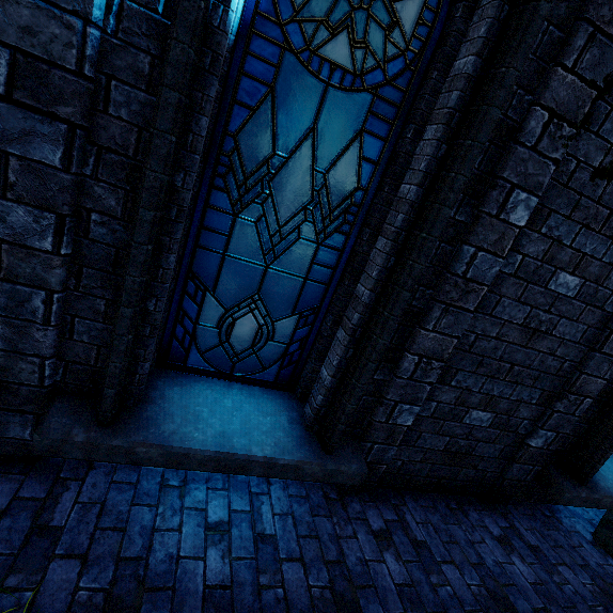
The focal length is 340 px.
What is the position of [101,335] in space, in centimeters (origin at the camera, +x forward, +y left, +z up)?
(231, 142, -21)

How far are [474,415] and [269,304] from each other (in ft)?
7.81

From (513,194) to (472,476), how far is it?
10.1 feet

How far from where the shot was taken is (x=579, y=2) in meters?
2.24

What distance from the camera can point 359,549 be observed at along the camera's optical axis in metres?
2.85

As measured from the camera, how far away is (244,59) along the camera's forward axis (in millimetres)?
2257

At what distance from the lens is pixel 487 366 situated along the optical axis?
10.8 ft

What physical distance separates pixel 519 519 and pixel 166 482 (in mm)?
3958

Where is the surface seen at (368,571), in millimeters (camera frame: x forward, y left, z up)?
(2699, -494, -2118)

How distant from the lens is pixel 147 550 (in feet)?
7.34

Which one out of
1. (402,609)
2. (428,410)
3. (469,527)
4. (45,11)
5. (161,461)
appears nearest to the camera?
(45,11)

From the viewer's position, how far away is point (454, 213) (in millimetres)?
2592

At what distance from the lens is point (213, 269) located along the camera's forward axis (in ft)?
8.94

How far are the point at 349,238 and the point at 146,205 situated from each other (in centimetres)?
163

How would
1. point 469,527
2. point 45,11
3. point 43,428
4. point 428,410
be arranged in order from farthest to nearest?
point 469,527
point 428,410
point 43,428
point 45,11

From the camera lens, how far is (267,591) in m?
2.29

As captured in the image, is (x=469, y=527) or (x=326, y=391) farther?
(x=469, y=527)

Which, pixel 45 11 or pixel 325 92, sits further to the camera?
pixel 325 92

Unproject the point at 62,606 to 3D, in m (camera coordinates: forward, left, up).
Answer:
(1.82, 1.37, -1.68)

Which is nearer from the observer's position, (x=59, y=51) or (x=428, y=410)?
(x=59, y=51)

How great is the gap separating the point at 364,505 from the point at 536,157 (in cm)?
328

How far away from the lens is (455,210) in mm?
2587

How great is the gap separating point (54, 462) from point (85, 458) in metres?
0.60
